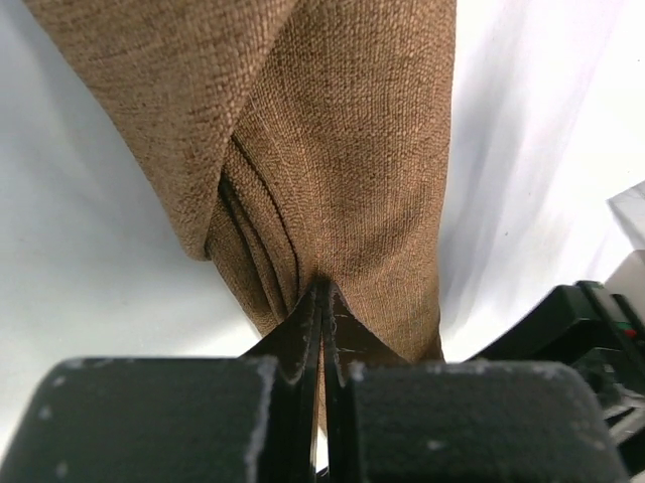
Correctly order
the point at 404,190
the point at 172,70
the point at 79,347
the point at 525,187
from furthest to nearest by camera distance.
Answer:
the point at 525,187 → the point at 404,190 → the point at 79,347 → the point at 172,70

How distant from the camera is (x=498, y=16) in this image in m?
0.159

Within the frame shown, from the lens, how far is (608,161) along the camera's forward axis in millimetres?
310

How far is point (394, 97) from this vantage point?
0.109 metres

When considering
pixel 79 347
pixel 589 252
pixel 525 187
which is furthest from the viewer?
pixel 589 252

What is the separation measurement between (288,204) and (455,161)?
0.100m

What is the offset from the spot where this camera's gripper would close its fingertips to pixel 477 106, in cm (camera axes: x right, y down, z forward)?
(7.0, -7.7, 2.5)

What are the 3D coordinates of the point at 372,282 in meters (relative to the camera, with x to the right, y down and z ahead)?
(0.019, 0.016, 0.151)

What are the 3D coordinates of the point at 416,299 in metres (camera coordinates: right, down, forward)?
(0.040, 0.026, 0.170)

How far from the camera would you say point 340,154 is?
118 mm

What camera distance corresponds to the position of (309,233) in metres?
0.127

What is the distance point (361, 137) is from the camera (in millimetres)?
115

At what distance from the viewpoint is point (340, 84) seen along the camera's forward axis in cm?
10.3

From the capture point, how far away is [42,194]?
86mm

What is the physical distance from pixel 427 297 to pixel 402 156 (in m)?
0.077

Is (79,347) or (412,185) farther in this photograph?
(412,185)

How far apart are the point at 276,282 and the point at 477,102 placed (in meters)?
0.121

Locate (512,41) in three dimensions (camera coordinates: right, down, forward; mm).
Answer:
(83, -87, 171)

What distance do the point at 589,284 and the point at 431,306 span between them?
0.224 ft

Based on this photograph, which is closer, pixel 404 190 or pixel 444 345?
pixel 404 190

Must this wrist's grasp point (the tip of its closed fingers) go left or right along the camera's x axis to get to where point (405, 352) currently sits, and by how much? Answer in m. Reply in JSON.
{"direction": "right", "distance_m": 0.041}

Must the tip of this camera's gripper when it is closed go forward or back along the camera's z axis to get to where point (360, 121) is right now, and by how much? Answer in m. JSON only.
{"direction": "back", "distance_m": 0.038}

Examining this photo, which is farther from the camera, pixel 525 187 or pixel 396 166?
pixel 525 187

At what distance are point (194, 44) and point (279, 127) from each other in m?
0.035

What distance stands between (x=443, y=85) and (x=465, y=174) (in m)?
0.084

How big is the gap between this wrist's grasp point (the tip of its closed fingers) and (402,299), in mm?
39

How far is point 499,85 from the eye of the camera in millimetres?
179
